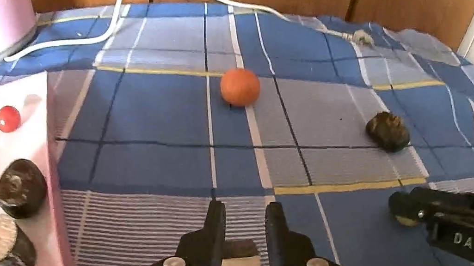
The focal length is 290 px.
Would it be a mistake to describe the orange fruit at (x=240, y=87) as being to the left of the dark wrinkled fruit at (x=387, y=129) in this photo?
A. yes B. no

B.

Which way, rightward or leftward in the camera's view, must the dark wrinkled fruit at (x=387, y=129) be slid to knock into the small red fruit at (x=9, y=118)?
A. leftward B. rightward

A.

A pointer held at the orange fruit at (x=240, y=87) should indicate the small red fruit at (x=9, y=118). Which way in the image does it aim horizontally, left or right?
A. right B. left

B.

